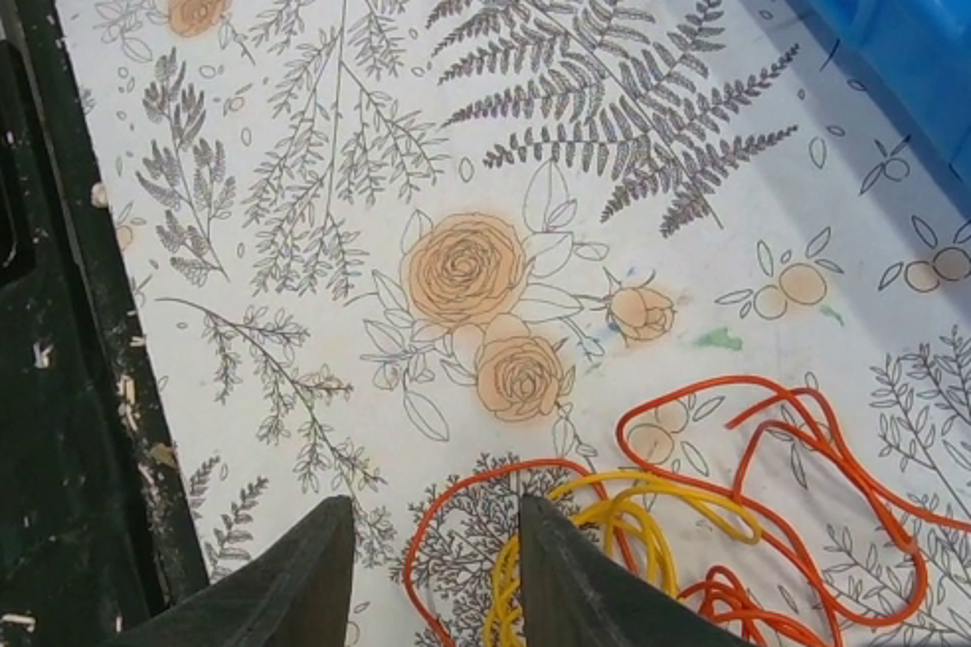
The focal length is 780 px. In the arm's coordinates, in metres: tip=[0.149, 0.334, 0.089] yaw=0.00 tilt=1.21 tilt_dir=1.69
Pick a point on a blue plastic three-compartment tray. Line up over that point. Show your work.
Blue plastic three-compartment tray: pixel (962, 16)
Where the gripper would land: (509, 560)
Gap right in the picture ≈ 0.111 m
Gap up in the picture ≈ 0.103 m
Picture right, in the arm's axes = (cos(yaw), sin(yaw)) = (cos(0.00), sin(0.00)) = (1.000, 0.000)
Picture up, in the arm's axes = (-sin(yaw), cos(yaw)) = (0.000, 1.000)
Move = gap right × picture right + gap up × picture up = 0.111 × (1.000, 0.000) + 0.103 × (0.000, 1.000) = (0.111, 0.103) m
Goal = tip + move = (0.149, 0.334) + (0.111, 0.103) = (0.260, 0.437) m
Length of the move = √(0.111² + 0.103²) = 0.151 m
Lined up before the move (within 0.02 m)? 0.151 ≥ 0.02, so no
